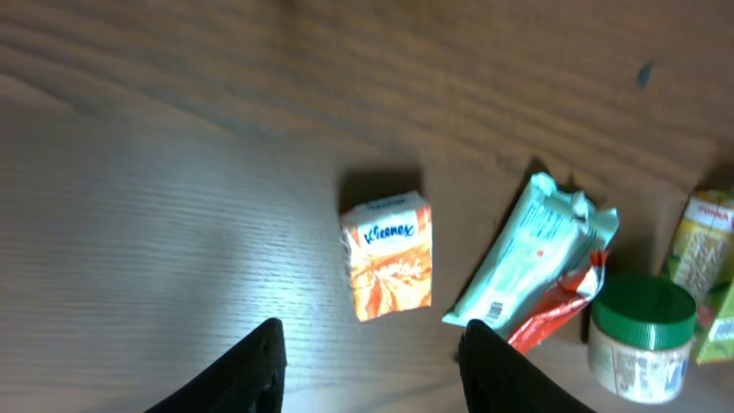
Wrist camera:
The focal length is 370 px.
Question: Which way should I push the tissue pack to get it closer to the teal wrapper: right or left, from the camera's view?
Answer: right

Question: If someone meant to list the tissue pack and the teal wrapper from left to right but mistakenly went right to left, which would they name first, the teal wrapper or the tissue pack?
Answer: the teal wrapper

